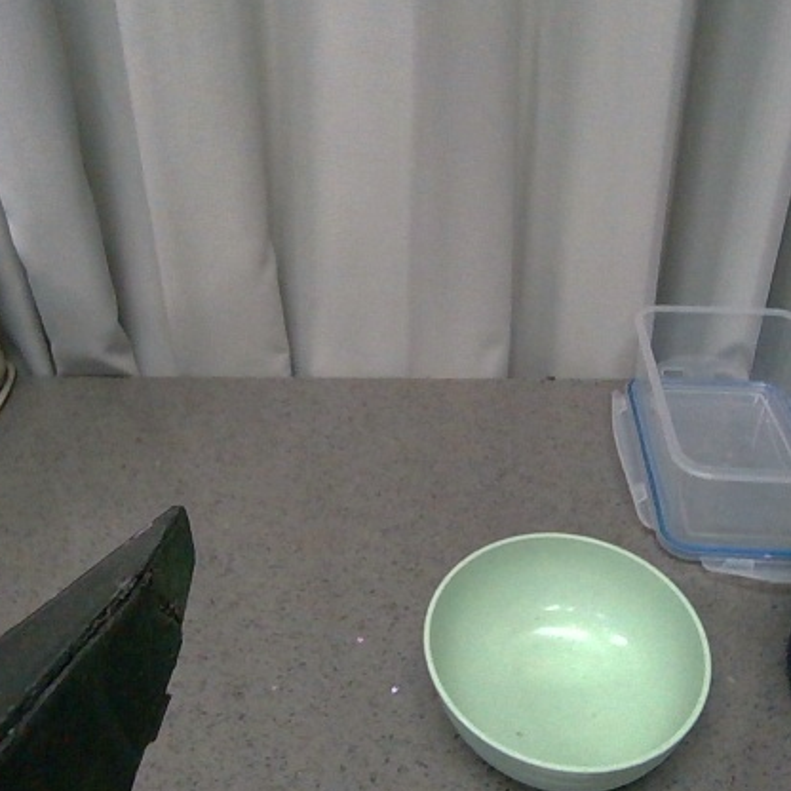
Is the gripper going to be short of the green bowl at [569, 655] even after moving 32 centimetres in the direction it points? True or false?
false
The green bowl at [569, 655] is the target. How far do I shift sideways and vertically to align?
right 7 centimetres and down 28 centimetres
